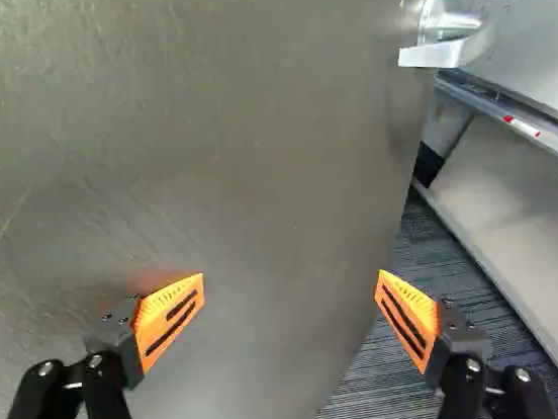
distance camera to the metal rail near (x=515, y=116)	718 mm
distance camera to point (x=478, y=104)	841 mm
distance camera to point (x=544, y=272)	829 mm
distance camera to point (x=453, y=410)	82 mm
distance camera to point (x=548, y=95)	642 mm
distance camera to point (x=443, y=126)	1510 mm
